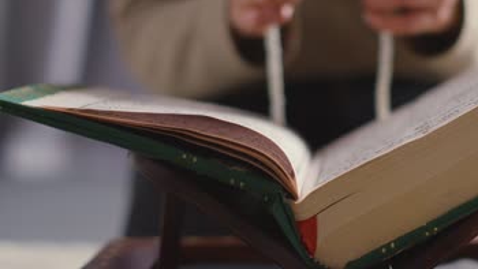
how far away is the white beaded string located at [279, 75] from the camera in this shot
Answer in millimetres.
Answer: 914mm or so.
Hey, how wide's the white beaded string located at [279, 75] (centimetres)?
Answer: The white beaded string located at [279, 75]: about 11.0cm.
